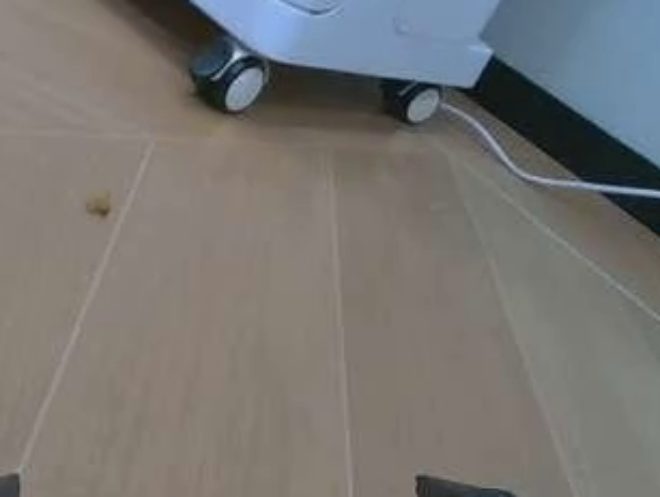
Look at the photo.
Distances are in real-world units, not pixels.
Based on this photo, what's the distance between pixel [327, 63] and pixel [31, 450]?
around 18.6 in
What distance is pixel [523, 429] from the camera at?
around 20.1 in
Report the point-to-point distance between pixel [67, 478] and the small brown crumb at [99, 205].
around 8.1 in
